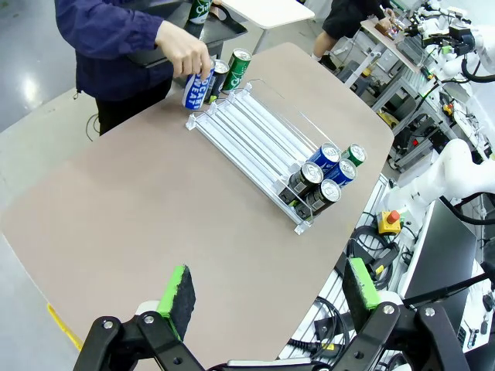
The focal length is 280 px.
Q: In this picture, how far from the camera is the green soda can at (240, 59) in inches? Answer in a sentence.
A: In this image, the depth of the green soda can at (240, 59) is roughly 26.0 inches.
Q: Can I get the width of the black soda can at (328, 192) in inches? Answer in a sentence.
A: In reality, the black soda can at (328, 192) is 1.9 inches wide.
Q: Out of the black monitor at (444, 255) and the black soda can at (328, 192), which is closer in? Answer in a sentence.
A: The nearer to the camera, of the black monitor at (444, 255) and the black soda can at (328, 192), is the black soda can.
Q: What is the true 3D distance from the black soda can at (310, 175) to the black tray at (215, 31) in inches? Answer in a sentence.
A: distance from the black soda can at (310, 175) to the black tray at (215, 31) is roughly 19.9 inches
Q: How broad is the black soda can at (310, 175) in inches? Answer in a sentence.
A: For the black soda can at (310, 175), the width is 1.9 inches.
